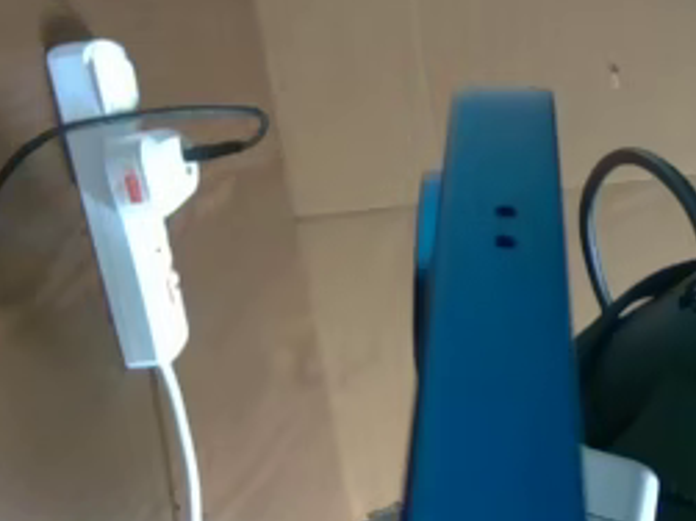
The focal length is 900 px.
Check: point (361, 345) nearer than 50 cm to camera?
nope
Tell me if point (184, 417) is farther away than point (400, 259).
nope
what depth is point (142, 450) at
61.7 cm
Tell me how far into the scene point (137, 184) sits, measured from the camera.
55.6 cm
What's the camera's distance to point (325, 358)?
105.9 cm
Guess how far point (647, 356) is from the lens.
26.0 cm
